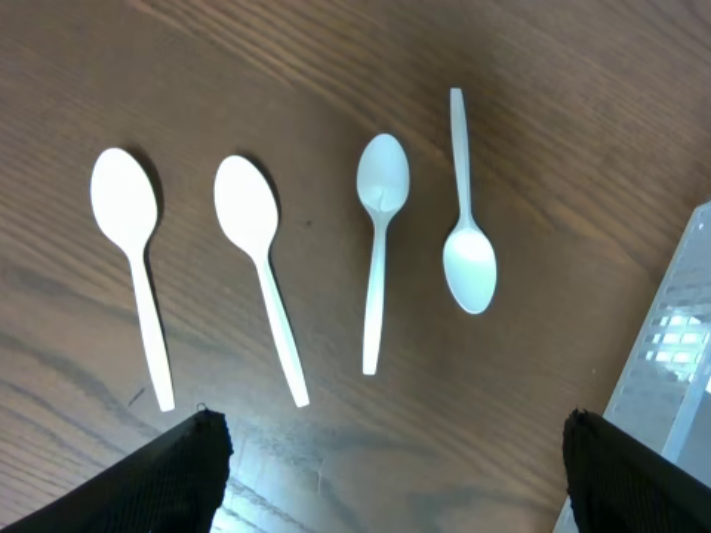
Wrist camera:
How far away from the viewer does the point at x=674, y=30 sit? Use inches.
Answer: around 14.8 inches
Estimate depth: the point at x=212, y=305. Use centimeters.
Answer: around 32.4 centimeters
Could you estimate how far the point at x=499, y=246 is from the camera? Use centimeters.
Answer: around 34.2 centimeters
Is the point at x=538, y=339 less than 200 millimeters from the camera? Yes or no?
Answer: no
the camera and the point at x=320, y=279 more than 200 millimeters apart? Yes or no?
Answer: yes
